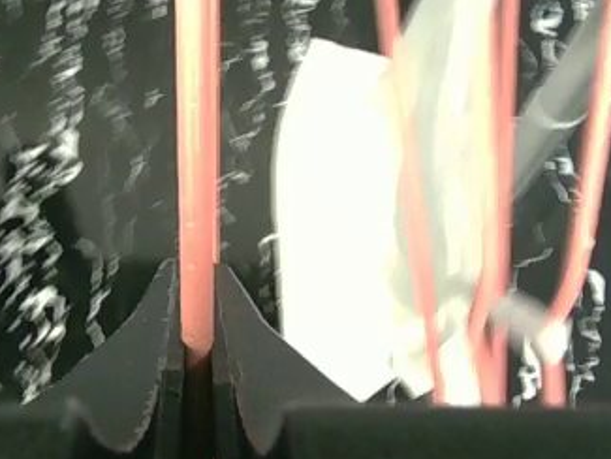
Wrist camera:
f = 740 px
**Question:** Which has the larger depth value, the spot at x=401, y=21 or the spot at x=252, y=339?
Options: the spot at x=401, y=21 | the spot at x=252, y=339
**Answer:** the spot at x=401, y=21

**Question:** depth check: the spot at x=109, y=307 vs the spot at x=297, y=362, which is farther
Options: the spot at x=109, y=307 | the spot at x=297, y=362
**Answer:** the spot at x=109, y=307

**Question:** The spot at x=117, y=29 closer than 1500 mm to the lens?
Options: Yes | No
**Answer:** Yes

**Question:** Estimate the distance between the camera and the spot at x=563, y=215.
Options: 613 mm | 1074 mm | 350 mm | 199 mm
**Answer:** 613 mm

